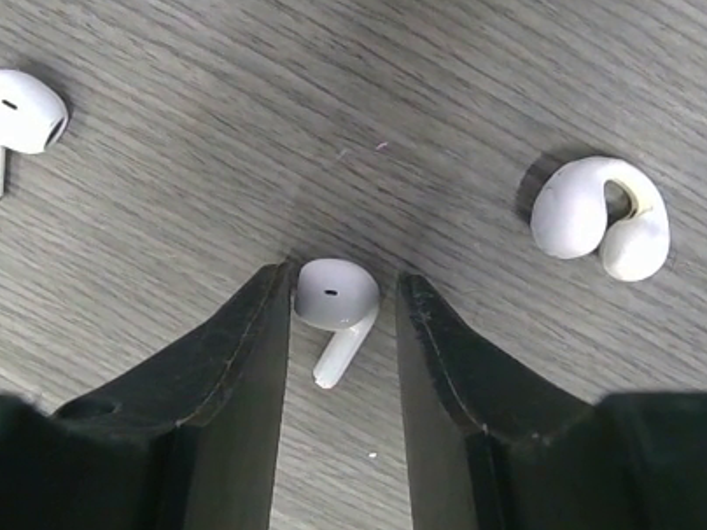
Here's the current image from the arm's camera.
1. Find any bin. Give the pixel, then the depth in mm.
No bin in view, so I can't say.
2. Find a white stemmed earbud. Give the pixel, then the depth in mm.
(335, 298), 146mm
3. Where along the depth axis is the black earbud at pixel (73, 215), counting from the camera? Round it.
This photo doesn't show any black earbud.
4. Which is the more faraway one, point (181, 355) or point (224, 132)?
Point (224, 132) is deeper.
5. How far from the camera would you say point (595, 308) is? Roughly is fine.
Looks like 150mm.
